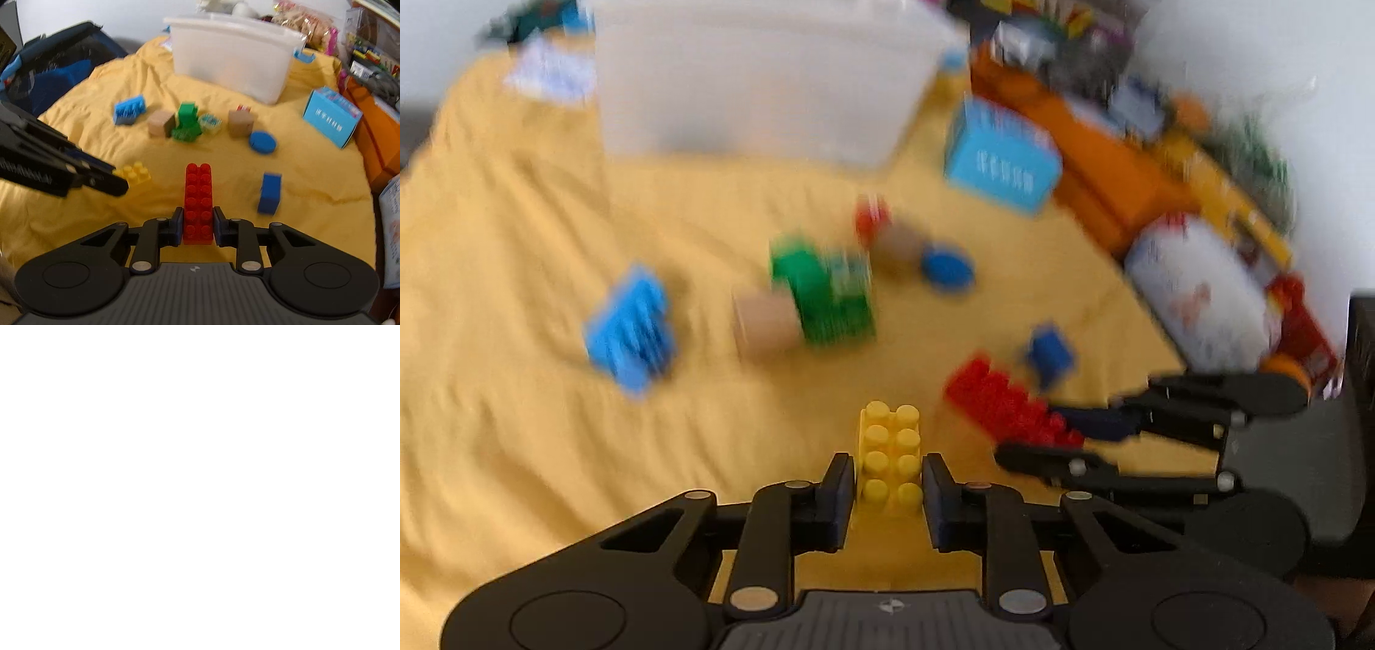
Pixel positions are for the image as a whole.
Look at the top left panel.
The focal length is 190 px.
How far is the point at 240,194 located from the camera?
0.195 meters

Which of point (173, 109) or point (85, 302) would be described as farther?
point (173, 109)

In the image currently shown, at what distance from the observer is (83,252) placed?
0.055 metres

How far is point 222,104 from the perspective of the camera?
301 mm

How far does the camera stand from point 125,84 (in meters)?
0.330

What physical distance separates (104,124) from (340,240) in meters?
0.357

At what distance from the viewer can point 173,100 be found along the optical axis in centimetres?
30.0

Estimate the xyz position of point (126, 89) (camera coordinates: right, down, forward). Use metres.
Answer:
(-0.141, -0.154, 0.323)

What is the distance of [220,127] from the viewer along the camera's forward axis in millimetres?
263

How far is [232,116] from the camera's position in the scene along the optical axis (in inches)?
9.54

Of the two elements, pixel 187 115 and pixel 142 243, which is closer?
pixel 142 243

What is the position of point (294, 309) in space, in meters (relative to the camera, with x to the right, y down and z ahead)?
(0.026, 0.037, 0.034)

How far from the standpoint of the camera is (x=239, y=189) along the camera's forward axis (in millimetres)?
198

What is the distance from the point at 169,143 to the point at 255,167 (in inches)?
4.40

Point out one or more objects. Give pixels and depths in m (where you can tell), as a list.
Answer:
- clear bin [232, 55]
- long red brick [198, 202]: 0.134 m

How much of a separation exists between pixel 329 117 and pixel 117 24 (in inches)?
43.85

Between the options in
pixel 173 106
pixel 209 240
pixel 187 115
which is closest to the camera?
pixel 209 240

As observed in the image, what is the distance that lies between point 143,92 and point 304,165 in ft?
0.977
